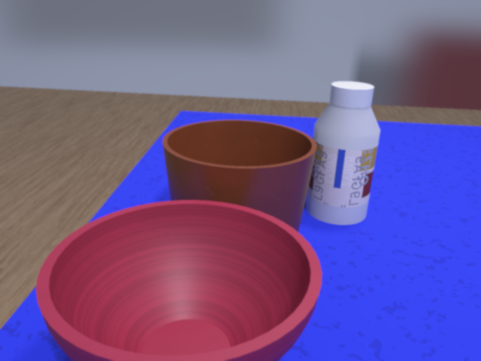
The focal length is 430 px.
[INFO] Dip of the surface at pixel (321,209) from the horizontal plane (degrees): 90
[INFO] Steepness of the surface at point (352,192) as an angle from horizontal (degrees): 90
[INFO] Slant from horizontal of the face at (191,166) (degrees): 85
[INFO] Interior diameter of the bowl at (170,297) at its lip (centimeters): 10.8
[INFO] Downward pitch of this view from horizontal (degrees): 23
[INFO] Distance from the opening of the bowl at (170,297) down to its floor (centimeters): 5.1
